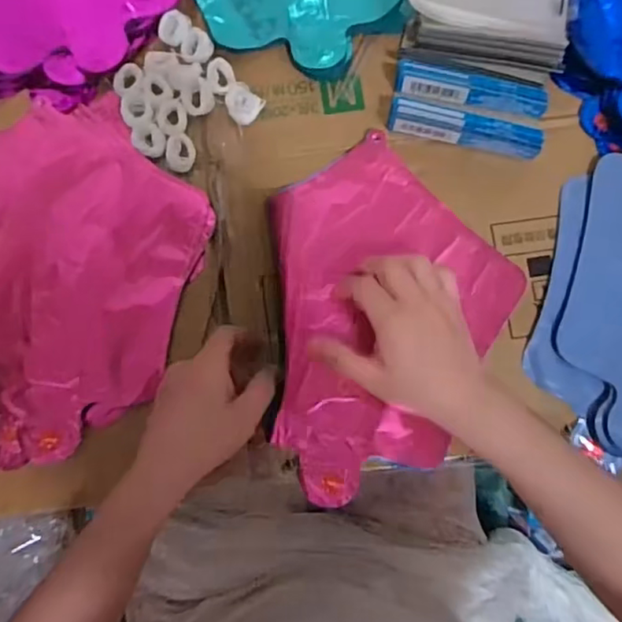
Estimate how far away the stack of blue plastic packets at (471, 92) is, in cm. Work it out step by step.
Opposite edges: (395, 75), (548, 103)
Actual size ~ 11.8 cm
Apparent size = sqrt((548 - 395)**2 + (103 - 75)**2) = 156 px
Focal length ~ 600 px
Depth = focal length * actual size / apparent size = 600 * 11.8 / 156 = 45.4 cm
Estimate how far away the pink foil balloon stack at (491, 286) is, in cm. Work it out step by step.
Opposite edges: (351, 148), (349, 503)
Actual size ~ 26.6 cm
Apparent size = sqrt((351 - 349)**2 + (503 - 148)**2) = 355 px
Depth = focal length * actual size / apparent size = 600 * 26.6 / 355 = 45.0 cm
